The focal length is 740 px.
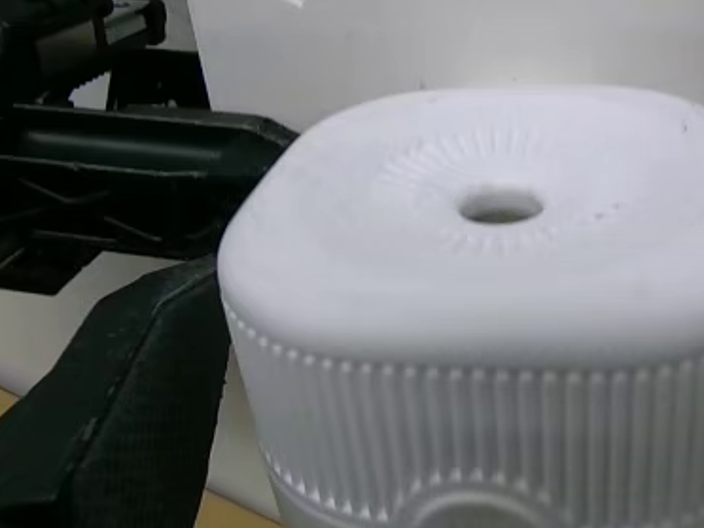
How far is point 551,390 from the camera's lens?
0.063 m

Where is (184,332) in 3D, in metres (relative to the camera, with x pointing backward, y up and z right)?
(-0.082, -0.007, -0.018)

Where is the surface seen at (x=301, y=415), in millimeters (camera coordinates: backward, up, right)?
(-71, -14, -4)

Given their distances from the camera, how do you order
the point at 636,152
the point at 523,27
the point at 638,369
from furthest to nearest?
1. the point at 523,27
2. the point at 636,152
3. the point at 638,369

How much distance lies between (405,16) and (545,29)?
2.3cm

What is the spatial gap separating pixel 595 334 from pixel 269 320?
0.030 meters

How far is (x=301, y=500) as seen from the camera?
0.253 feet

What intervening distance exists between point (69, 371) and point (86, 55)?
106mm

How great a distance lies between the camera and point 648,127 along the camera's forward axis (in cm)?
8.9

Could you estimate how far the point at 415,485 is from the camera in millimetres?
69

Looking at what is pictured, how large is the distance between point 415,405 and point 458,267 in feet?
0.042

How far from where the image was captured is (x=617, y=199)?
7.6 cm

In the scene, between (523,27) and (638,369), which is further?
(523,27)

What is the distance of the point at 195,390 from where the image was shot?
0.275ft

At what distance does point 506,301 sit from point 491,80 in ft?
0.211

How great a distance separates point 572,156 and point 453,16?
0.040 metres

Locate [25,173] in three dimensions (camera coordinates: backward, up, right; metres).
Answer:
(-0.135, 0.016, -0.057)

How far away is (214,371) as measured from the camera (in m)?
0.090

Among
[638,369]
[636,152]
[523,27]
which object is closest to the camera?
[638,369]

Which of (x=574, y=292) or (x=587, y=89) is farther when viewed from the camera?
(x=587, y=89)

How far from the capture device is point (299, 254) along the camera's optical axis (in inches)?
2.97

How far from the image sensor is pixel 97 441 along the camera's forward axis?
66mm

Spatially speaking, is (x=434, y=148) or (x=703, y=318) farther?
(x=434, y=148)
